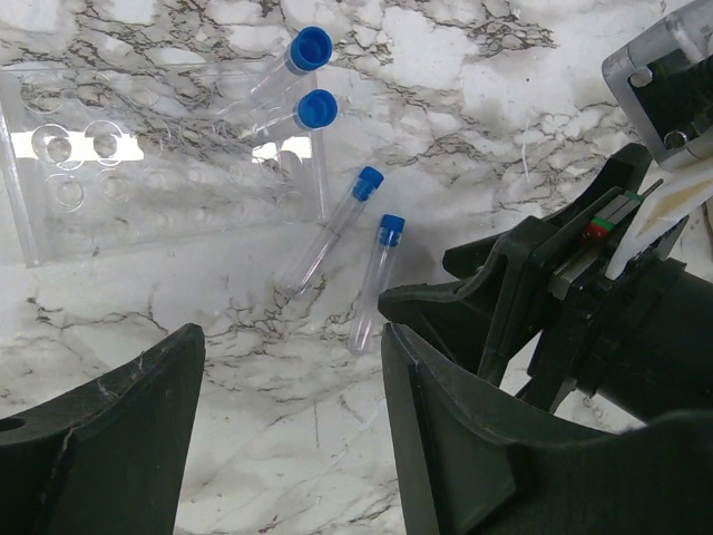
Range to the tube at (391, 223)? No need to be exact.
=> 28 cm
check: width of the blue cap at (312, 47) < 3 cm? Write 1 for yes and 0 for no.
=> 1
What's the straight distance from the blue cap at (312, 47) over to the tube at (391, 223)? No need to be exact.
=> 13 cm
